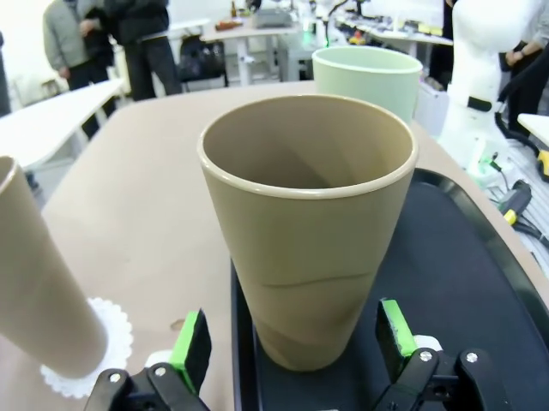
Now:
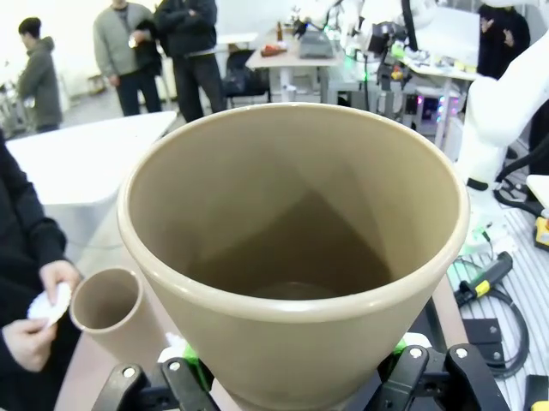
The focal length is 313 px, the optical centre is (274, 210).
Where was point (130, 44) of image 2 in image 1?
[80, 34]
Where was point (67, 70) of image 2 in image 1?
[20, 76]
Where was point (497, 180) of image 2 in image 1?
[499, 99]
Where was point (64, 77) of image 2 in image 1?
[17, 84]
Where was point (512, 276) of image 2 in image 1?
[531, 209]
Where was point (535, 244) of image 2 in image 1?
[543, 178]
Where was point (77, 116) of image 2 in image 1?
hidden
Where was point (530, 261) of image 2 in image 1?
[543, 195]
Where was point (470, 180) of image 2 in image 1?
[471, 99]
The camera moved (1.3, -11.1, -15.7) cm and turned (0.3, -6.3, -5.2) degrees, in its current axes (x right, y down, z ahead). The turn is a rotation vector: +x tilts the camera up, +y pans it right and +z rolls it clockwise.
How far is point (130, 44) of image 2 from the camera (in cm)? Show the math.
In image 1: (80, 34)
Lens distortion: too large to triangulate
Depth: about 192.5 cm
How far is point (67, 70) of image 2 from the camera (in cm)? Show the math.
In image 1: (20, 76)
Lens distortion: too large to triangulate
Depth: about 401.5 cm
